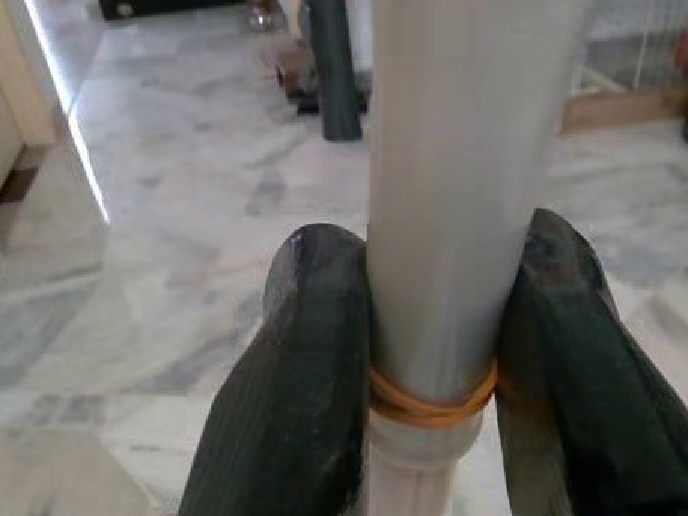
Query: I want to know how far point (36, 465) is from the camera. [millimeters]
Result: 1075 mm
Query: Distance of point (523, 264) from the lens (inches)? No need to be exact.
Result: 3 in
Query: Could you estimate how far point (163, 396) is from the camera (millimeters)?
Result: 1176 mm
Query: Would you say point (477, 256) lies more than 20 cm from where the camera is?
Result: No
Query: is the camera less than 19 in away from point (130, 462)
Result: No
